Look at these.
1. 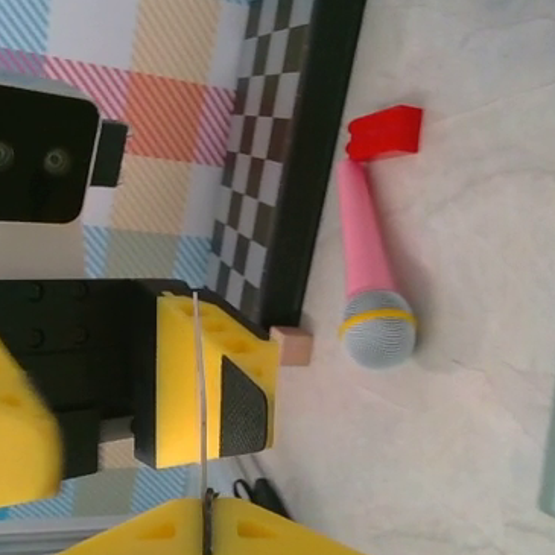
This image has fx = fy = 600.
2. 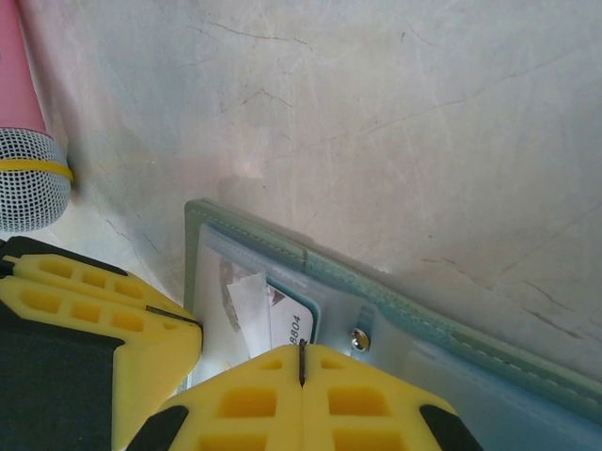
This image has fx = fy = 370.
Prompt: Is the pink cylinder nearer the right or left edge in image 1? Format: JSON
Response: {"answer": "right"}

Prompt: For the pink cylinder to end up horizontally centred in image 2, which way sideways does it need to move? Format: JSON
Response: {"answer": "right"}

